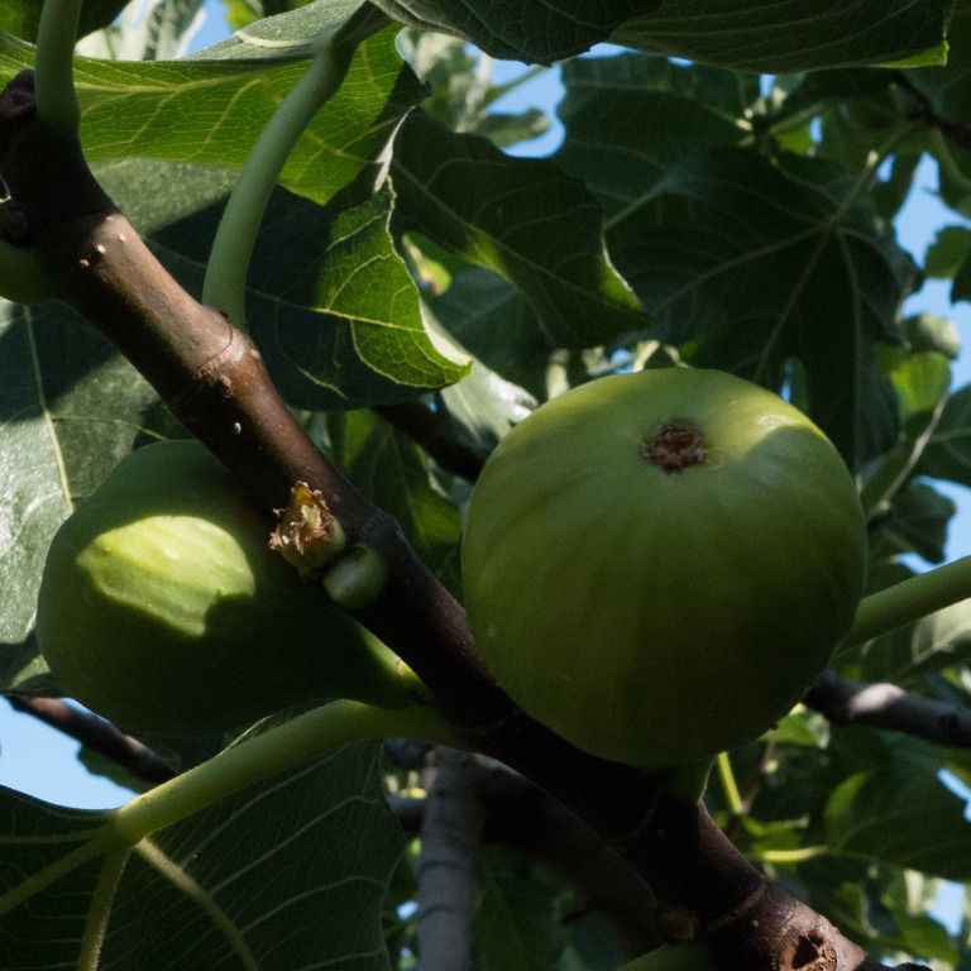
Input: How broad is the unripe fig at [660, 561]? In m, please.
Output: About 0.047 meters
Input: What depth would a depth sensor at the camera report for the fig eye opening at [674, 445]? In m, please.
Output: About 0.235 meters
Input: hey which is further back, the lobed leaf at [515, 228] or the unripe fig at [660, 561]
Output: The lobed leaf
